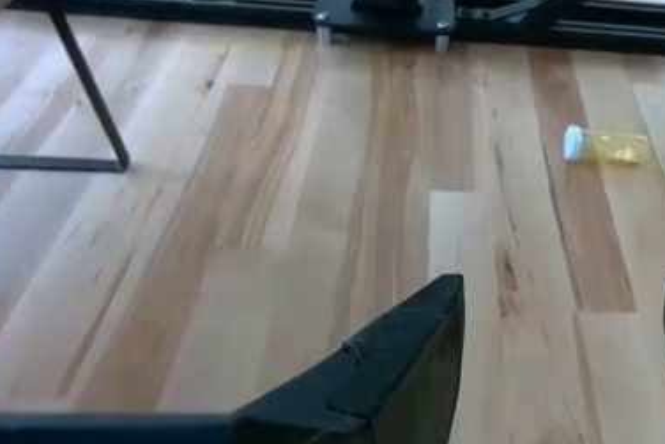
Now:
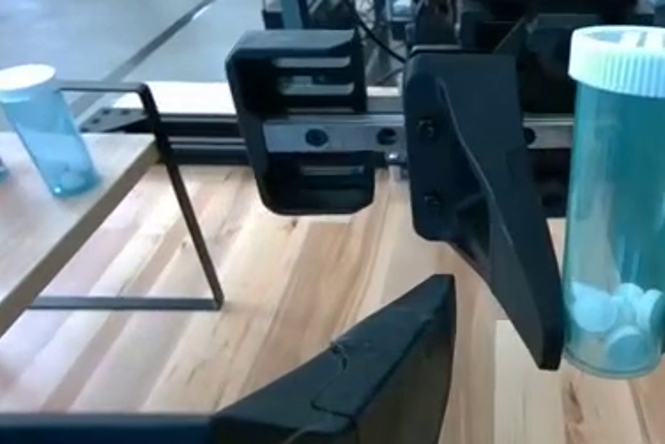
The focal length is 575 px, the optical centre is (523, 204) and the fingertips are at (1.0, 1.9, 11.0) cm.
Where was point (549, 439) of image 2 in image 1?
[482, 304]
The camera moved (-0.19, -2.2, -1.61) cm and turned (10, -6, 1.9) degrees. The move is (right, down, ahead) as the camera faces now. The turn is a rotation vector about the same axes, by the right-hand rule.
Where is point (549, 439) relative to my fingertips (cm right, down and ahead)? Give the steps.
Same point in image 1: (482, 304)
Lens distortion: small
Without the rotation = (482, 304) rotated by (-10, 6, -1.9) degrees = (547, 412)
Parallax in y = 412 − 439 = -27 px
Pixels from centre = 412 − 204 = 208 px
Depth = (focal length × move down − pixels from centre × move ahead) ÷ parallax = (575 × (-2.2) − 208 × (-1.61)) ÷ (-27) = (-1265 − (-334.88)) ÷ (-27) = -930.12 ÷ (-27) = 34.4 cm
Right of the camera = (x − centre x) × depth ÷ focal length = (549 − 523) × 34.4 ÷ 575 = 1.6 cm
Down from the camera = (y − centre y) × depth ÷ focal length = (439 − 204) × 34.4 ÷ 575 = 14.1 cm
Offset = (right, down, depth) − fingertips = (1.6, 14.1, 34.4) − (1.0, 1.9, 11.0) = (0.6, 12.2, 23.4) cm
Would the fingertips close on that exact spot? no
